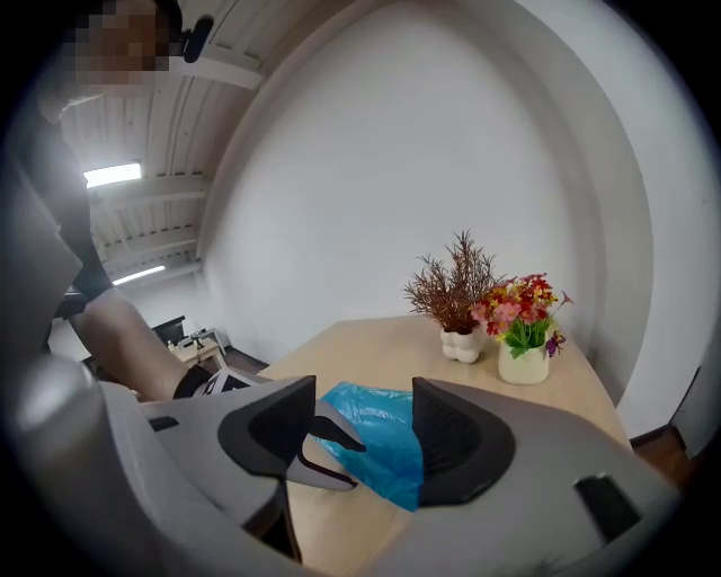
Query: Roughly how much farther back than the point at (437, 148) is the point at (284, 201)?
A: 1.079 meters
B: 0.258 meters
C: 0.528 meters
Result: C
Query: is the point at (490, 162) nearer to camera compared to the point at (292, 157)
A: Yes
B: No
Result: A
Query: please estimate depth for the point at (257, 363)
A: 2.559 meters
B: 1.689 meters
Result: A
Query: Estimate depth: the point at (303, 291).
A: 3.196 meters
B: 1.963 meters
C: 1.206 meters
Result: C
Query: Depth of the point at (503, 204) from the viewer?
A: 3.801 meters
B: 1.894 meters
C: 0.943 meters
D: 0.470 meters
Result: D
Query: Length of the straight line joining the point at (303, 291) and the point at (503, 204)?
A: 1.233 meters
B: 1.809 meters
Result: A
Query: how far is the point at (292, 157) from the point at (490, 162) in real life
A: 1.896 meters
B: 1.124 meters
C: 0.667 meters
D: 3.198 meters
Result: B
